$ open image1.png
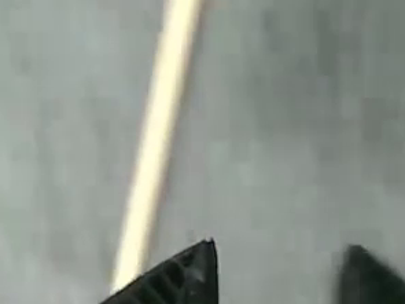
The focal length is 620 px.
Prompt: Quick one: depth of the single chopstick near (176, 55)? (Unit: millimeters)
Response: It's 155 millimetres away.

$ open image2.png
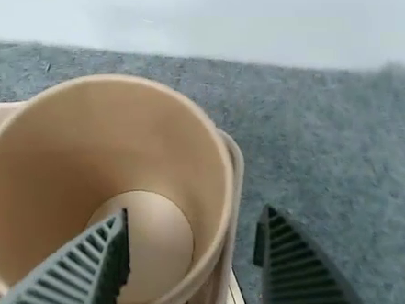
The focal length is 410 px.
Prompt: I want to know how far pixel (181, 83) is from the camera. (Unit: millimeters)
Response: Pixel (181, 83) sits about 330 millimetres away.

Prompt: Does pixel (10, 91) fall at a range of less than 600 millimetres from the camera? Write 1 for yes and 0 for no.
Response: 1

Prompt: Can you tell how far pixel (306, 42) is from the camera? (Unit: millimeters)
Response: Pixel (306, 42) sits about 327 millimetres away.

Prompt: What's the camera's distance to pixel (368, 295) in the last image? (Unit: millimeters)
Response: It's roughly 281 millimetres from the lens.

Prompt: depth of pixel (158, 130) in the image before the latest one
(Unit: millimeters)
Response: 160 millimetres.

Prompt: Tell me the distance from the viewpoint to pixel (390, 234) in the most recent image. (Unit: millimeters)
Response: 289 millimetres, roughly.

